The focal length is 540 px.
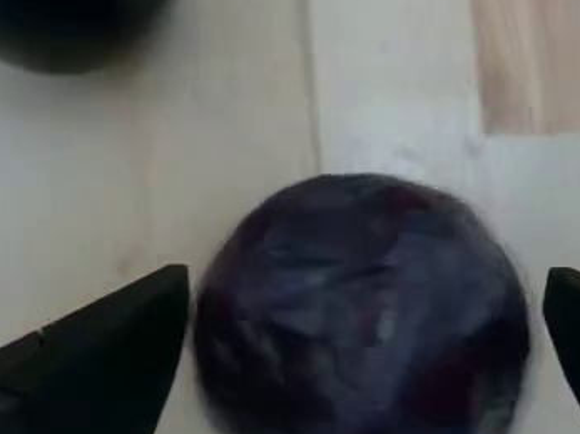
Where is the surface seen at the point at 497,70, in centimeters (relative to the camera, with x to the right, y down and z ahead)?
(5.5, -3.9, 14.0)

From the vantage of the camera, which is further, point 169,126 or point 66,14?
point 169,126

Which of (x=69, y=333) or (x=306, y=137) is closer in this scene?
(x=69, y=333)

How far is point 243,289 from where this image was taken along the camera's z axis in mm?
91

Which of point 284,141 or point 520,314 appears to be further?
point 284,141

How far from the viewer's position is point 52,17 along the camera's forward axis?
0.101m

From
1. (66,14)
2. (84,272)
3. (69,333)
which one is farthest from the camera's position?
(84,272)

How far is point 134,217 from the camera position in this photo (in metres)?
0.134

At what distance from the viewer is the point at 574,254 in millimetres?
137

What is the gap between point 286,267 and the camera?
0.293 feet

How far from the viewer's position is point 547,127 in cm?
14.0

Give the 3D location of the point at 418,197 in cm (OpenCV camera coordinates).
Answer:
(2.3, -0.4, 9.7)

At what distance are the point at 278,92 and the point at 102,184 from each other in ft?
0.160

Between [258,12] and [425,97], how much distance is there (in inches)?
1.91

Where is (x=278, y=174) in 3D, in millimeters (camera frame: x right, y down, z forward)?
(-3, -11, 136)

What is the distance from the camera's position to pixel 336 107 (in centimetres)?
13.8

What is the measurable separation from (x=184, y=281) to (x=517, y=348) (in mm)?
62

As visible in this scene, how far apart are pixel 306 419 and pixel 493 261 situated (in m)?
0.042

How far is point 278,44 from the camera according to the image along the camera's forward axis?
0.454 ft

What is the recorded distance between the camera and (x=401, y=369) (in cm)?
7.9

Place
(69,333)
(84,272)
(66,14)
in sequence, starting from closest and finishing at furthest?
(69,333)
(66,14)
(84,272)

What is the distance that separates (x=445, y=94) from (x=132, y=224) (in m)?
0.086

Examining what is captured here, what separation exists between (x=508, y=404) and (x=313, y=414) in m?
0.035
